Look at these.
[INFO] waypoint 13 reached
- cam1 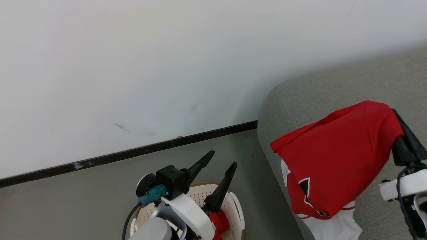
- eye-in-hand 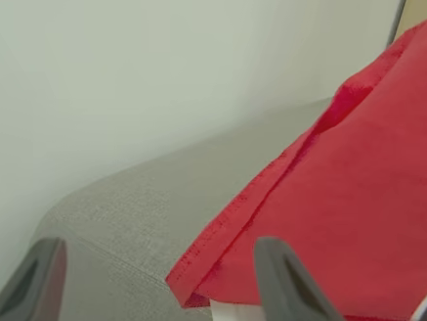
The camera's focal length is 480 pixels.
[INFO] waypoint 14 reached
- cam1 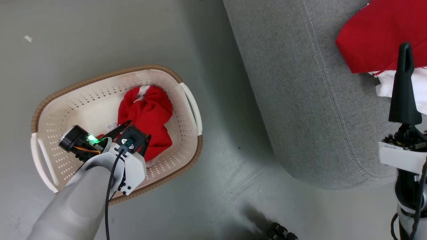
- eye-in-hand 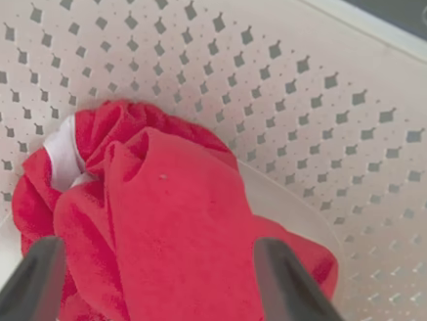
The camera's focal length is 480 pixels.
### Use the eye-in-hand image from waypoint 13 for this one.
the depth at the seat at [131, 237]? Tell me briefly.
Close to 487 mm.

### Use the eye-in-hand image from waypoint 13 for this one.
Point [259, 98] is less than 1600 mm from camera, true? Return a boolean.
True

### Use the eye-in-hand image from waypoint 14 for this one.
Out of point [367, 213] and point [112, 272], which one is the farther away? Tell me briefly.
Point [367, 213], I'd say.

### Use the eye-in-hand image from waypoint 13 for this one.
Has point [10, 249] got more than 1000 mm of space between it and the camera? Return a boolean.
False

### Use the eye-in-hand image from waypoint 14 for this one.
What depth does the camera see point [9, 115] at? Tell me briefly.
Close to 202 mm.

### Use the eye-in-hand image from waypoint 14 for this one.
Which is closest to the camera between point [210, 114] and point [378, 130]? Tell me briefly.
point [378, 130]

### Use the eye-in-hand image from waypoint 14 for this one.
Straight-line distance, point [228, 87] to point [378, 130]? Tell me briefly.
Close to 67 mm.

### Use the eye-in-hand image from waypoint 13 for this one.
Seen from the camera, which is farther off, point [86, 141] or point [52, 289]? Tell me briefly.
Probably point [86, 141].

